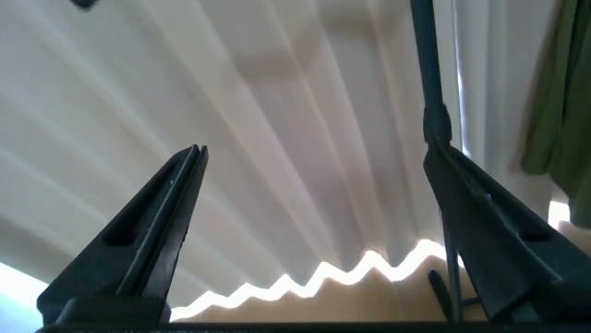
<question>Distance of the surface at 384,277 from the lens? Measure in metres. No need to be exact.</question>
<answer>1.11</answer>
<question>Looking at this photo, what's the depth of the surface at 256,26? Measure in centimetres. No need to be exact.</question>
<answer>52</answer>
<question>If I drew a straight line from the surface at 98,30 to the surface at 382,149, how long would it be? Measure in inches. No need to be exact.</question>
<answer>25</answer>
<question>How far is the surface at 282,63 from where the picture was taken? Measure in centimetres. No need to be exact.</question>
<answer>58</answer>
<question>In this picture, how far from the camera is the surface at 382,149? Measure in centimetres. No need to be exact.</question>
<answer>74</answer>
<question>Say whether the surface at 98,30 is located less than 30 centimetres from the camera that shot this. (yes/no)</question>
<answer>No.</answer>
